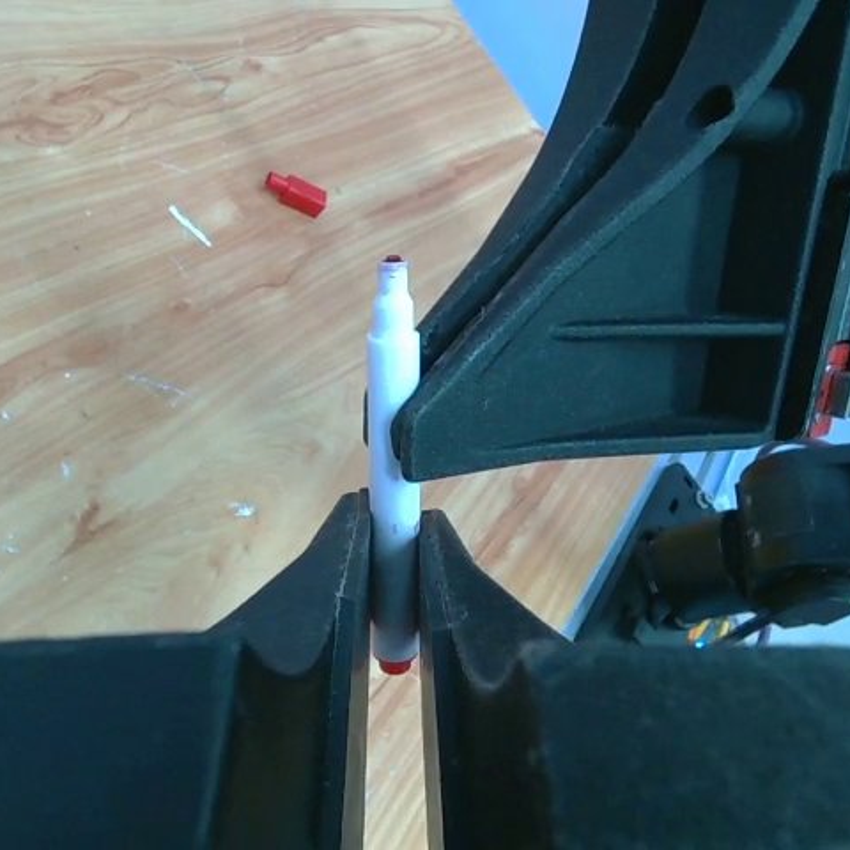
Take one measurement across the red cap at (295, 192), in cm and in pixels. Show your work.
Real span ≈ 3.5 cm
Opposite edges: (266, 179), (326, 206)
Span in the image = sqrt((326 - 266)^2 + (206 - 179)^2) = 66 px
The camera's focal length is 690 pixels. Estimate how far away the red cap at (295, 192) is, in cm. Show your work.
Depth = focal length * real span / span in the image = 690 * 3.5 / 66 = 36.6 cm
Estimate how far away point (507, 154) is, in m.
0.55
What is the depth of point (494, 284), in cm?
12.9
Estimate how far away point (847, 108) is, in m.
0.12
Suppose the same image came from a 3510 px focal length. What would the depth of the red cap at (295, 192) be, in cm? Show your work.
Depth = focal length * real span / span in the image = 3510 * 3.5 / 66 = 186.1 cm
